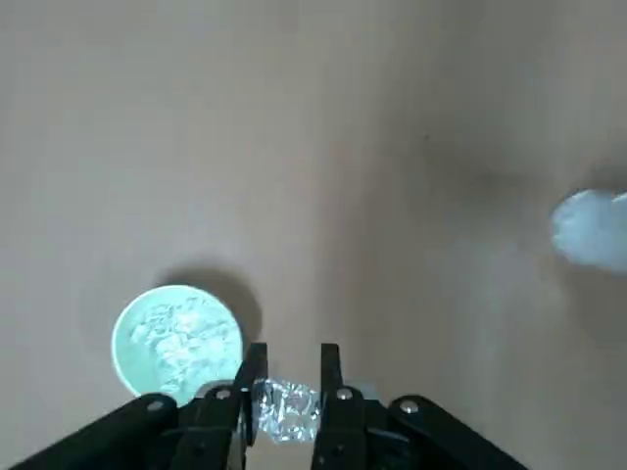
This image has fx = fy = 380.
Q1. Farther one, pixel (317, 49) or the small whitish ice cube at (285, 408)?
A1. Pixel (317, 49)

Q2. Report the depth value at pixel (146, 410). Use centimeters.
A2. About 10 cm

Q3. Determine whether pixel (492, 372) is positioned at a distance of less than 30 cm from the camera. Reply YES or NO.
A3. NO

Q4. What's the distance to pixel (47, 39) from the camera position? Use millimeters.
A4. About 418 mm

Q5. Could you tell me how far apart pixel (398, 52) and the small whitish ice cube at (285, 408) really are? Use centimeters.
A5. About 41 cm

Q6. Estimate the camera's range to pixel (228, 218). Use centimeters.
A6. About 44 cm

